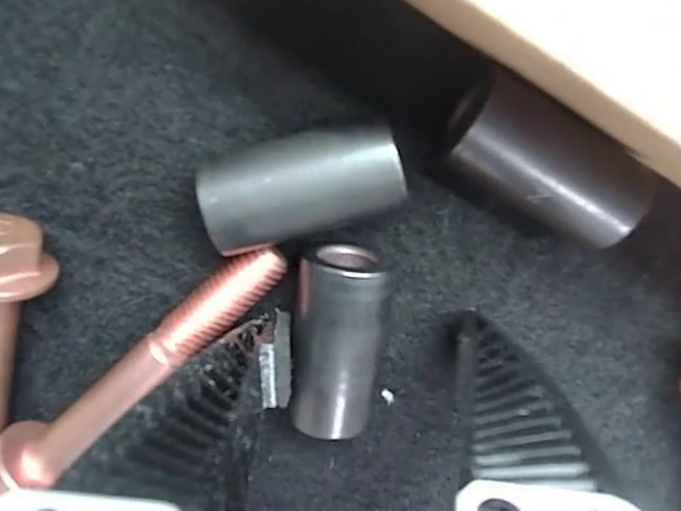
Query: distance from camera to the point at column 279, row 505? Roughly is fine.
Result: 15 cm
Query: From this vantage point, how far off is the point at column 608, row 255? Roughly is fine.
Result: 13 cm
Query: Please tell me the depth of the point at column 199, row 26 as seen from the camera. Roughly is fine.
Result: 12 cm
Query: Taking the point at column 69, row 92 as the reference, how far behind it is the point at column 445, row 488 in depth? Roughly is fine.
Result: 3 cm
